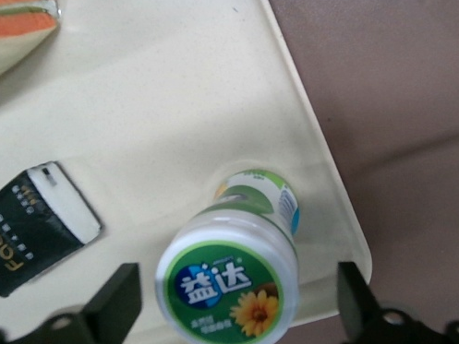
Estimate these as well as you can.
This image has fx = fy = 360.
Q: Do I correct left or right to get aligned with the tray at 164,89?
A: Left.
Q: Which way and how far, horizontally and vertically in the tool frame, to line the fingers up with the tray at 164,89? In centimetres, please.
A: Left: 4.8 cm, up: 7.8 cm.
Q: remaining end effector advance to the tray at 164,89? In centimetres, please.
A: Roughly 5.9 cm.
